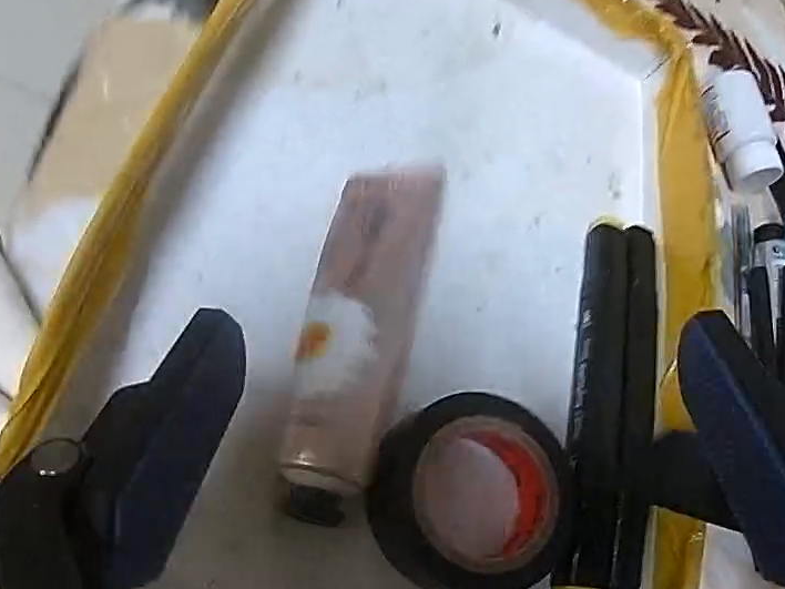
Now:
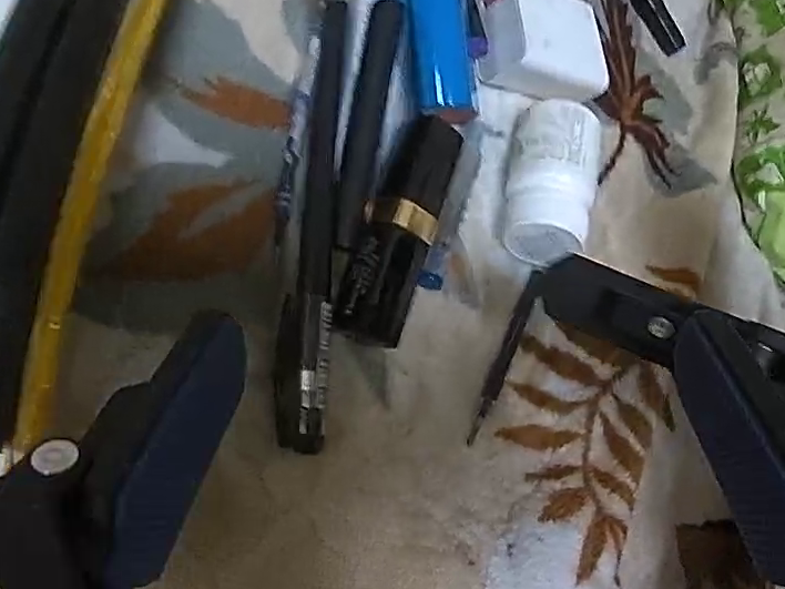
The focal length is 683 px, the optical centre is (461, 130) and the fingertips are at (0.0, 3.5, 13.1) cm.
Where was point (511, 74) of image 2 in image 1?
out of view
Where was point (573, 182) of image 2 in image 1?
out of view
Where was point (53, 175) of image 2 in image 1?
[647, 416]
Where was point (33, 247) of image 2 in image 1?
[645, 465]
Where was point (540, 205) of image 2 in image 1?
out of view
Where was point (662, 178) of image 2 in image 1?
out of view
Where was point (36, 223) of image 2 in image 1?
[641, 449]
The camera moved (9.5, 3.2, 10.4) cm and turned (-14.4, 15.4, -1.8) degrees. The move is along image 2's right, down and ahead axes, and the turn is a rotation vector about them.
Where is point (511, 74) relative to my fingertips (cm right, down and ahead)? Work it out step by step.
In image 1: out of view, so can't triangulate
Depth ≈ 26.6 cm
Right of the camera = (x − centre x) × depth / focal length = (511 − 461) × 26.6 / 683 = 1.9 cm
Down from the camera = (y − centre y) × depth / focal length = (74 − 130) × 26.6 / 683 = -2.2 cm
From the fingertips = (right, down, depth) − fingertips = (1.9, -2.2, 26.6) − (0.0, 3.5, 13.1) = (1.9, -5.7, 13.5) cm
Would closing now pinch that exact spot? no
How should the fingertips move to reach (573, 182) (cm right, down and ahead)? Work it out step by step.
In image 1: out of view, so can't triangulate
Depth ≈ 24.1 cm
Right of the camera = (x − centre x) × depth / focal length = (573 − 461) × 24.1 / 683 = 4.0 cm
Down from the camera = (y − centre y) × depth / focal length = (182 − 130) × 24.1 / 683 = 1.8 cm
From the fingertips = (right, down, depth) − fingertips = (4.0, 1.8, 24.1) − (0.0, 3.5, 13.1) = (4.0, -1.7, 11.0) cm
Would closing now pinch that exact spot? no
